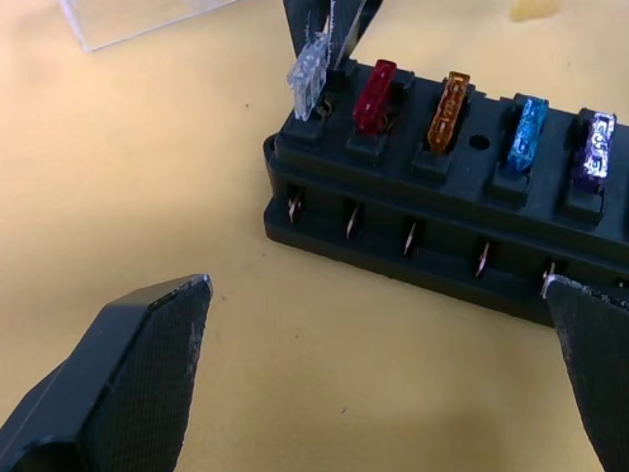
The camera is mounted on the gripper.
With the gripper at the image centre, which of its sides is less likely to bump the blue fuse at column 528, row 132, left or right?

Left

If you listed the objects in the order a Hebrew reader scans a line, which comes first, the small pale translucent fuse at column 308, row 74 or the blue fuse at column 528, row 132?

The blue fuse

